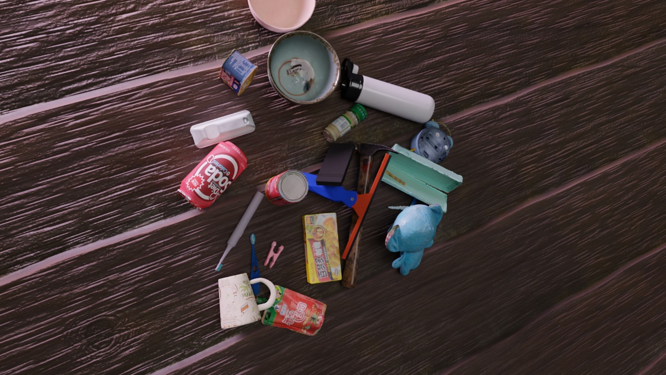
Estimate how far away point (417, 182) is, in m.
1.080
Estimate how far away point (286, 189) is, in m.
0.967
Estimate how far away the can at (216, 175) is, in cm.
97.9
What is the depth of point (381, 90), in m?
1.097
